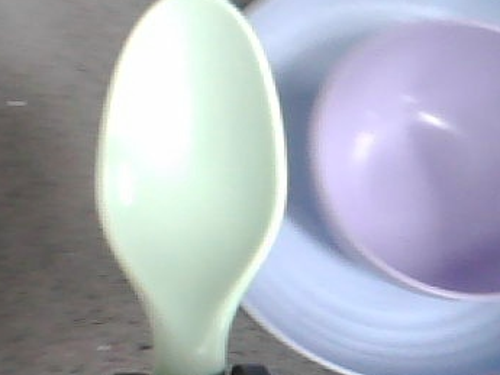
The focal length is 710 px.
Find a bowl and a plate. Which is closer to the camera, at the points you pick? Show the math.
Bowl: at (464, 152), depth ≈ 35.5 cm
Plate: at (373, 330), depth ≈ 31.5 cm
Comparison: 31.5 < 35.5
Answer: plate
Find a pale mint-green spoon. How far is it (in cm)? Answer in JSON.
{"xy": [190, 171], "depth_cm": 14.3}
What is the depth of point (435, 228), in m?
0.340
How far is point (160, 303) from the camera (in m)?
0.127
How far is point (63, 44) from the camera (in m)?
0.378
